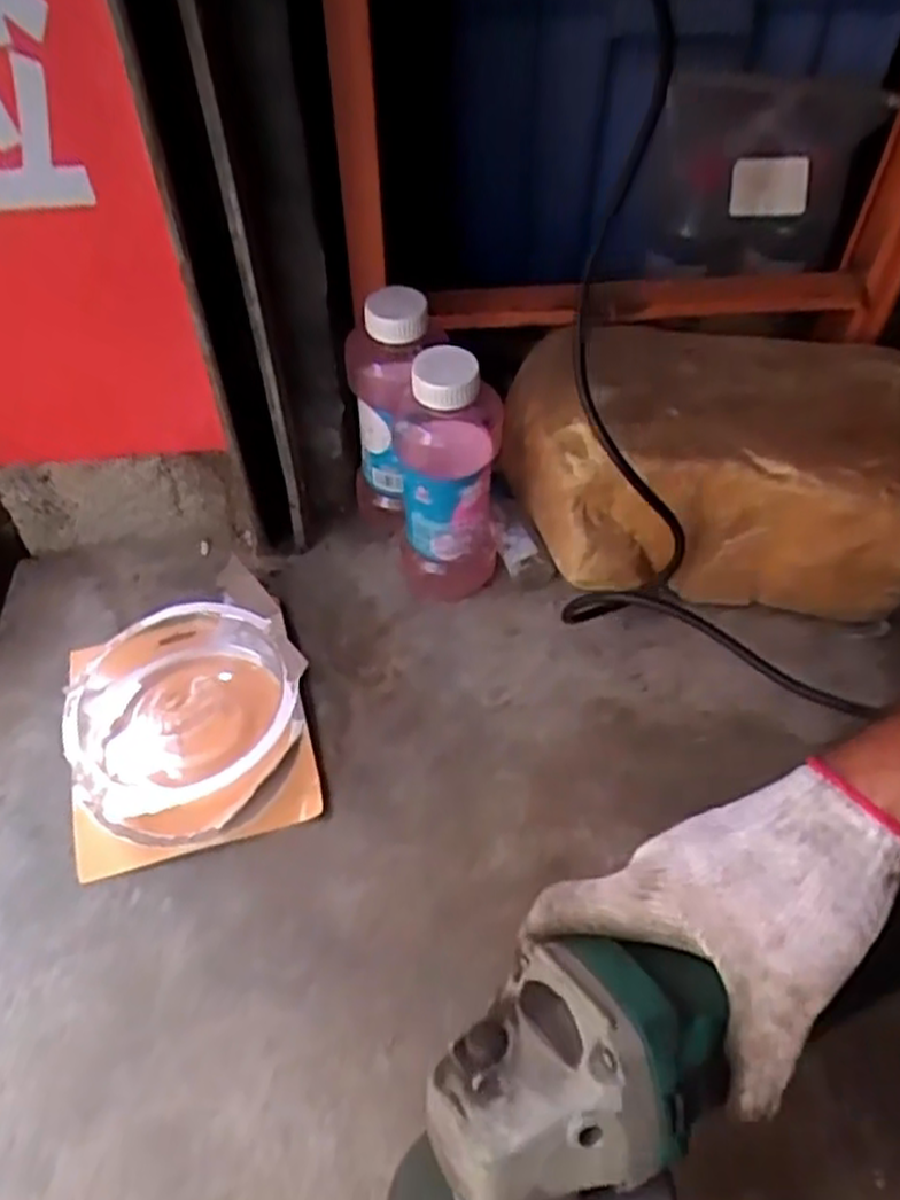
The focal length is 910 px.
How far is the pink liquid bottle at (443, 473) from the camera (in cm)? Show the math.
Edge pixels: (452, 346), (441, 601)
Real span ~ 17.4 cm
Span in the image = sqrt((452 - 441)**2 + (601 - 346)**2) = 255 px
Distance = focal length * real span / span in the image = 910 * 17.4 / 255 = 62.1 cm
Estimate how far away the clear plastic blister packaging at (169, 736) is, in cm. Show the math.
Edge pixels: (61, 723), (302, 721)
Real span ~ 15.8 cm
Span in the image = sqrt((302 - 61)**2 + (723 - 721)**2) = 241 px
Distance = focal length * real span / span in the image = 910 * 15.8 / 241 = 59.7 cm
